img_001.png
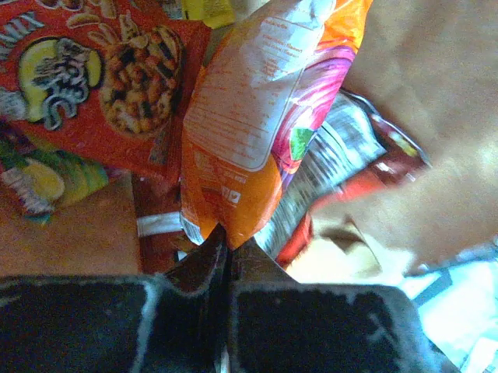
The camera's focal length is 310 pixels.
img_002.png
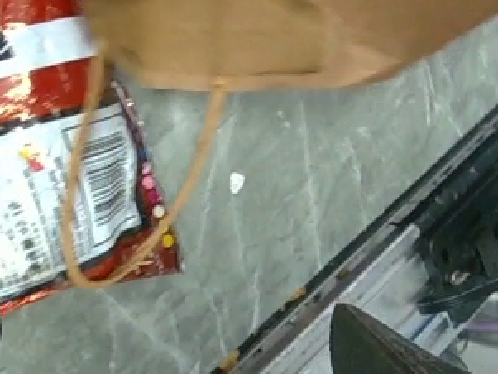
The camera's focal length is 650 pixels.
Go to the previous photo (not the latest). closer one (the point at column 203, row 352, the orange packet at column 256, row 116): the point at column 203, row 352
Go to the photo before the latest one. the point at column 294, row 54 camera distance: 0.105 m
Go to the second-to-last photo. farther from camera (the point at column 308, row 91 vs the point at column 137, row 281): the point at column 308, row 91
